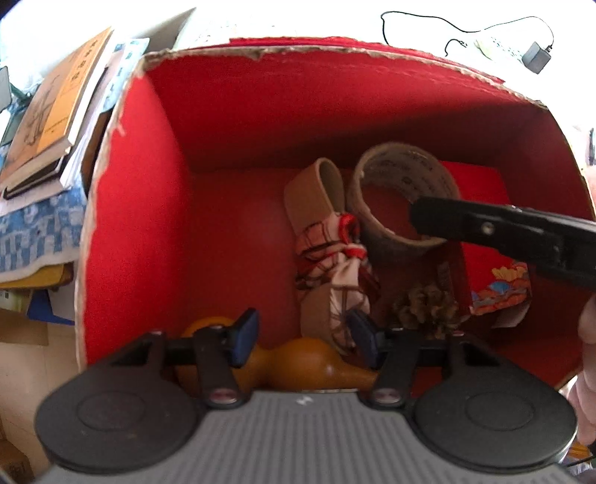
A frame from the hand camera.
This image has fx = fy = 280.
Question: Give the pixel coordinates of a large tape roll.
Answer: <402, 193>

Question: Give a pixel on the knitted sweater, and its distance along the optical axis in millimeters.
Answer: I can't tell, because I don't see any knitted sweater.

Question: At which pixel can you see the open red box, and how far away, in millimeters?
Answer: <123, 207>, 105 mm

